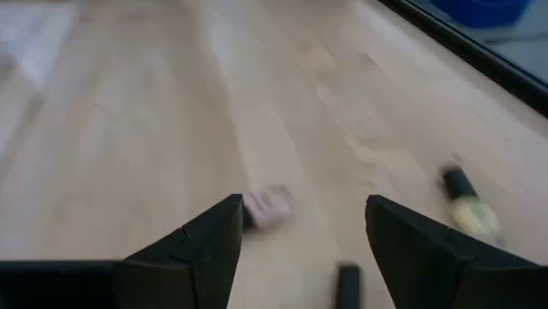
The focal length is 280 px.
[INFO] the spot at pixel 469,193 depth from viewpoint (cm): 19.3
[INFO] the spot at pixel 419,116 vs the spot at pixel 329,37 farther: spot at pixel 329,37
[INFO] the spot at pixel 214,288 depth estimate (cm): 7.3
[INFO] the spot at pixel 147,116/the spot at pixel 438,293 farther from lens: spot at pixel 147,116
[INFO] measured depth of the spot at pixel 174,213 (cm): 20.1
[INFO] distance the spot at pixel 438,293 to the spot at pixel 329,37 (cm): 38.4
